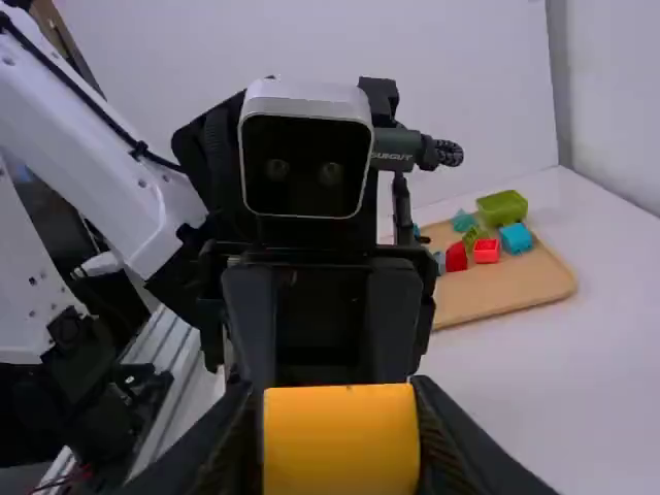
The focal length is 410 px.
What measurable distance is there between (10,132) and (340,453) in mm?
266

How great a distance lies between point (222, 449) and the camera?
67 mm

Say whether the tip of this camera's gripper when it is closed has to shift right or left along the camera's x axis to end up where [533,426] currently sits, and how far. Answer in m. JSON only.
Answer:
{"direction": "right", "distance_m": 0.176}

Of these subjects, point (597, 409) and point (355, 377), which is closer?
point (355, 377)

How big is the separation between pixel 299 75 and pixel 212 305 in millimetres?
642

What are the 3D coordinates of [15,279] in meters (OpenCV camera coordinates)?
(-0.248, 0.022, 0.314)

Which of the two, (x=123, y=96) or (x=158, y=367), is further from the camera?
(x=123, y=96)

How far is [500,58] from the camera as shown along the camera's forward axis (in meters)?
0.708

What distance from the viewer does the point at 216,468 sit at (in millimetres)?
64

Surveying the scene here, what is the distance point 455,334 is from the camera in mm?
479

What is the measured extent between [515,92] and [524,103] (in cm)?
2.9

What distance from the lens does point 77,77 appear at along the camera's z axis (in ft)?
0.833

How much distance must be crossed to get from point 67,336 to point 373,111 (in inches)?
13.98

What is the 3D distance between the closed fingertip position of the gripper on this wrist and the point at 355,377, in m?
0.080

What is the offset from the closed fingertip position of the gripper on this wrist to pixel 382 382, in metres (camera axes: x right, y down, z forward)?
(0.015, 0.005, 0.030)

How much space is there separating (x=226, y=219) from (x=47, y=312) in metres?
0.223

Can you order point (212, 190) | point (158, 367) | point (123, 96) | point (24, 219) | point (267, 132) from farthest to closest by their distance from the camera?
point (123, 96) > point (158, 367) > point (24, 219) > point (212, 190) > point (267, 132)

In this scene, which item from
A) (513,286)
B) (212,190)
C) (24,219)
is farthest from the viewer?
(513,286)

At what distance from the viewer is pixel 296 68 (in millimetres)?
716

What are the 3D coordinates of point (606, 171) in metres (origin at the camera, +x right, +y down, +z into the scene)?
(0.470, -0.137, 0.683)

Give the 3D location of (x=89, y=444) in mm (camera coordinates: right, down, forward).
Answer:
(-240, 191, 397)

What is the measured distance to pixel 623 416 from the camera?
334 mm

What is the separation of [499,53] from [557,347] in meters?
0.535

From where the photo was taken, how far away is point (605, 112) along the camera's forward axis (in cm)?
64.2

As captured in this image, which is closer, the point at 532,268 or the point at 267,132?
the point at 267,132

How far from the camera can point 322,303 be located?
0.164 metres

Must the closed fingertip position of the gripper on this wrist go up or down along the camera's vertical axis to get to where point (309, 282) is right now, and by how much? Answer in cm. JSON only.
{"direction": "up", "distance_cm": 2.3}
